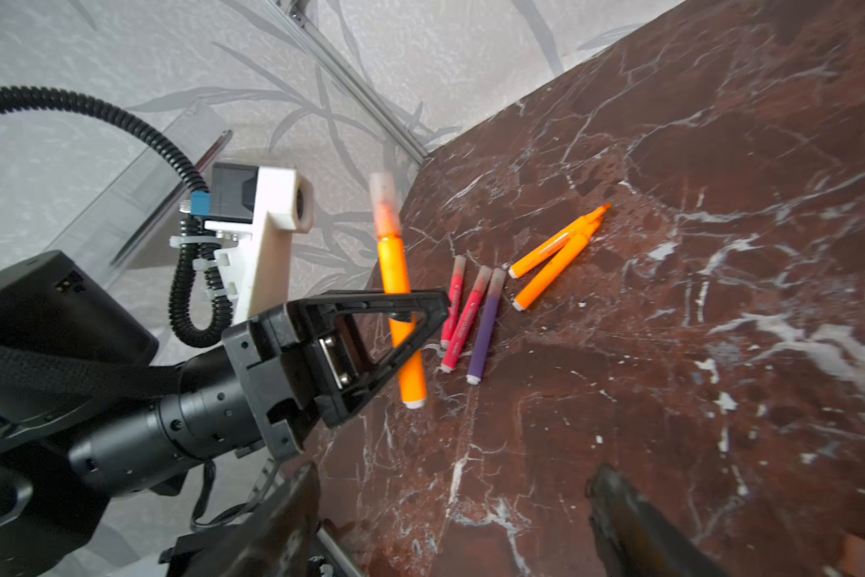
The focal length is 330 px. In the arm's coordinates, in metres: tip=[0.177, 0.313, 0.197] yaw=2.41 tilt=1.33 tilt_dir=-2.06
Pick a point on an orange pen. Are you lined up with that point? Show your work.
Orange pen: at (537, 256)
Going straight down, the gripper lands at: (661, 549)
Offset right in the picture ≈ -0.018 m
Offset up in the picture ≈ 0.250 m
Picture right, in the arm's axes = (cos(yaw), sin(yaw)) = (cos(2.41), sin(2.41)) = (-0.744, 0.668)
Picture up, in the arm's axes = (-sin(yaw), cos(yaw)) = (-0.668, -0.744)
Move = offset right × picture right + offset up × picture up = -0.018 × (-0.744, 0.668) + 0.250 × (-0.668, -0.744) = (-0.154, -0.198) m
Goal = tip + move = (0.177, 0.313) + (-0.154, -0.198) = (0.023, 0.115) m
Distance to move = √((-0.154)² + (-0.198)²) = 0.251 m
Lined up (within 0.02 m)? 0.251 ≥ 0.02, so no
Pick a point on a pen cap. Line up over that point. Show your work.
Pen cap: at (496, 286)
Going straight down, the gripper lands at: (661, 549)
Offset right in the picture ≈ -0.076 m
Offset up in the picture ≈ 0.243 m
Picture right, in the arm's axes = (cos(yaw), sin(yaw)) = (cos(2.41), sin(2.41)) = (-0.744, 0.668)
Picture up, in the arm's axes = (-sin(yaw), cos(yaw)) = (-0.668, -0.744)
Move = offset right × picture right + offset up × picture up = -0.076 × (-0.744, 0.668) + 0.243 × (-0.668, -0.744) = (-0.106, -0.232) m
Goal = tip + move = (0.177, 0.313) + (-0.106, -0.232) = (0.071, 0.081) m
Distance to move = √((-0.106)² + (-0.232)²) = 0.255 m
Lined up to begin with (within 0.02 m)? 0.255 ≥ 0.02, so no
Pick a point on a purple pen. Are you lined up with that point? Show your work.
Purple pen: at (483, 340)
Going straight down, the gripper lands at: (661, 549)
Offset right in the picture ≈ -0.103 m
Offset up in the picture ≈ 0.184 m
Picture right, in the arm's axes = (cos(yaw), sin(yaw)) = (cos(2.41), sin(2.41)) = (-0.744, 0.668)
Picture up, in the arm's axes = (-sin(yaw), cos(yaw)) = (-0.668, -0.744)
Move = offset right × picture right + offset up × picture up = -0.103 × (-0.744, 0.668) + 0.184 × (-0.668, -0.744) = (-0.046, -0.206) m
Goal = tip + move = (0.177, 0.313) + (-0.046, -0.206) = (0.131, 0.107) m
Distance to move = √((-0.046)² + (-0.206)²) = 0.211 m
Lined up (within 0.02 m)? 0.211 ≥ 0.02, so no
